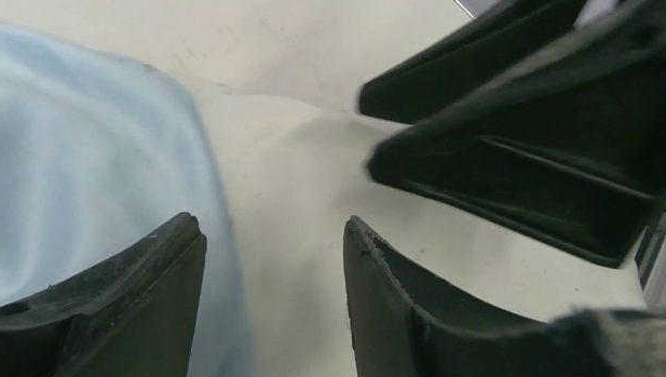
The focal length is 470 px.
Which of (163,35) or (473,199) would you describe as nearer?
(473,199)

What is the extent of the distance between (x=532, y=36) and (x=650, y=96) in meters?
0.071

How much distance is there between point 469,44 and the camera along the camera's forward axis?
19.9 centimetres

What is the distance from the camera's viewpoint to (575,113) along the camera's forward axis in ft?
0.467

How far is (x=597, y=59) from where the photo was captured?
0.134 metres

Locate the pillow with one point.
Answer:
(295,176)

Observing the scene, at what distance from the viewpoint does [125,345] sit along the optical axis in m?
0.078

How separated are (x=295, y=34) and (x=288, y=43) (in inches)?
0.58

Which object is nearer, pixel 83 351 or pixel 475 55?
pixel 83 351

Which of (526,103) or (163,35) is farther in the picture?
(163,35)

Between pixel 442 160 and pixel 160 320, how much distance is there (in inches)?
3.84

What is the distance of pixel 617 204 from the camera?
151 millimetres

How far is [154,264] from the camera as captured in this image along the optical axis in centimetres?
9.7

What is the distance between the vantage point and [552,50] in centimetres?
14.9

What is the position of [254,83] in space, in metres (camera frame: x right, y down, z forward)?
(-0.074, -0.098, 0.428)

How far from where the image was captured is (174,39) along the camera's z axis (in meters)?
0.409

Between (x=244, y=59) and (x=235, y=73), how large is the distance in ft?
0.062

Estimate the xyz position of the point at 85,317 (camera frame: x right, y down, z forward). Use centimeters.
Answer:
(-3.6, 1.9, 6.5)
